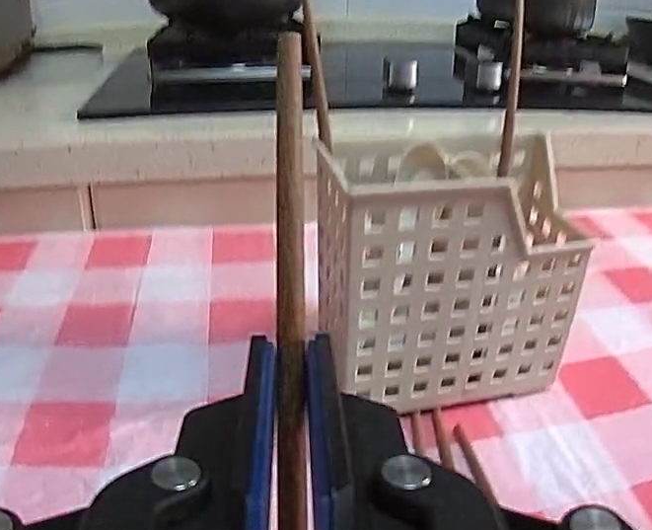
Query: For this image, determine the depth of point (x=621, y=265).
Result: Maybe 20.6 inches.
Query: What is the Euclidean distance between the basket at pixel (x=453, y=288) and point (x=595, y=330)?
Result: Somewhere around 7.4 inches.
Query: What's the depth of the basket at pixel (x=453, y=288) in this frame?
Result: Approximately 12.3 inches.
Query: Looking at this photo, what's the depth of point (x=595, y=330)?
Result: That's 17.0 inches.
Query: Which is further off, point (x=428, y=435) or point (x=155, y=500)?
Result: My answer is point (x=428, y=435).
Query: Distance between point (x=155, y=500) and point (x=188, y=121) please
Result: roughly 20.6 inches
